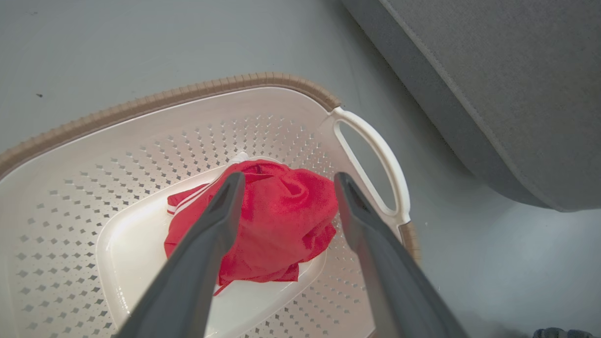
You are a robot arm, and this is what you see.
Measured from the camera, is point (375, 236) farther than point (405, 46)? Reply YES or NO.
NO
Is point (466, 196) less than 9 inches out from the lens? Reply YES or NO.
NO
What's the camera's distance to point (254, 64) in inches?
The depth is 15.4 inches.
